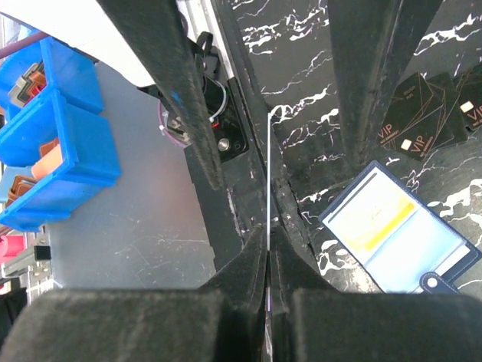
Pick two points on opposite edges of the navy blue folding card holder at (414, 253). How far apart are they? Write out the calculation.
Physical size ≈ 9.9 cm
Edge pixels: (370, 275), (428, 208)
Apparent size = √((428 − 370)² + (275 − 208)²) = 89 px
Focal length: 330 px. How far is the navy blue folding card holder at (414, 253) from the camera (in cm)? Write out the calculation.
Distance = focal length × physical size / apparent size = 330 × 9.9 / 89 = 36.7 cm
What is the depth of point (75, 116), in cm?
57.0
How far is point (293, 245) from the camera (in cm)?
45.7
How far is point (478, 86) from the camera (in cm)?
36.8
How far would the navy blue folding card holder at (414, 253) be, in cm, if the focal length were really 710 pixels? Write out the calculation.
Distance = focal length × physical size / apparent size = 710 × 9.9 / 89 = 79.0 cm
